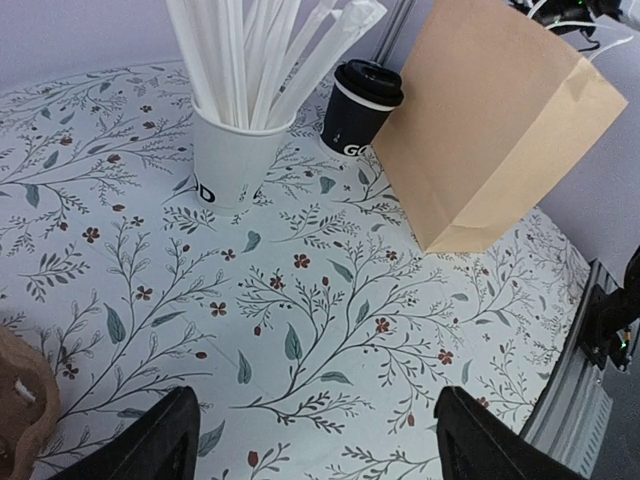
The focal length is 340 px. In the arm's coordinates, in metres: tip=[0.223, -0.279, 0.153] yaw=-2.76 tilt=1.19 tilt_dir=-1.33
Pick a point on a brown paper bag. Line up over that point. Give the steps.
Brown paper bag: at (505, 107)
Spot straight below the gripper: (245, 446)
Error right in the image ≈ 0.169 m
Error up in the image ≈ 0.242 m
Image right, in the arm's axes = (cos(yaw), sin(yaw)) = (cos(-2.76), sin(-2.76)) = (-0.928, -0.372)
Image up, in the arm's axes = (-sin(yaw), cos(yaw)) = (0.372, -0.928)
Move = error right × image right + error up × image up = 0.169 × (-0.928, -0.372) + 0.242 × (0.372, -0.928) = (-0.067, -0.287) m
New position = tip + move = (0.223, -0.279) + (-0.067, -0.287) = (0.156, -0.566) m
Distance to move = √((-0.067)² + (-0.287)²) = 0.295 m
Lined up to begin with (within 0.02 m)? 0.295 ≥ 0.02, so no
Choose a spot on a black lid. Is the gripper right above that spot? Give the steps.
Black lid: at (370, 80)
Spot straight below the gripper: (245, 446)
Error right in the image ≈ 0.072 m
Error up in the image ≈ 0.343 m
Image right, in the arm's axes = (cos(yaw), sin(yaw)) = (cos(-2.76), sin(-2.76)) = (-0.928, -0.372)
Image up, in the arm's axes = (-sin(yaw), cos(yaw)) = (0.372, -0.928)
Move = error right × image right + error up × image up = 0.072 × (-0.928, -0.372) + 0.343 × (0.372, -0.928) = (0.061, -0.345) m
New position = tip + move = (0.223, -0.279) + (0.061, -0.345) = (0.284, -0.624) m
Distance to move = √(0.061² + (-0.345)²) = 0.350 m
Lined up (within 0.02 m)? 0.350 ≥ 0.02, so no
